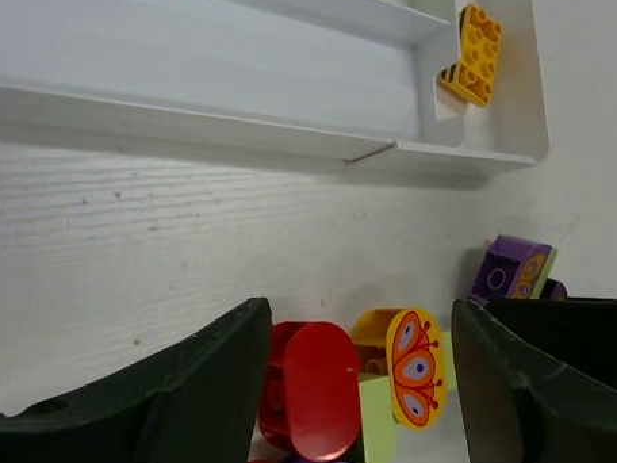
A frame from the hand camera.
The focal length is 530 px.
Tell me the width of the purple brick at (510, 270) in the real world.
0.040 metres

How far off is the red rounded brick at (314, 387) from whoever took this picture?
0.237 metres

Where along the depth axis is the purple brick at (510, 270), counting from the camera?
0.313 metres

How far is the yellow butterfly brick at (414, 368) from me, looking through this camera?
0.273 metres

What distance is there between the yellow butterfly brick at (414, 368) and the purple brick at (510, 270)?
0.086 metres

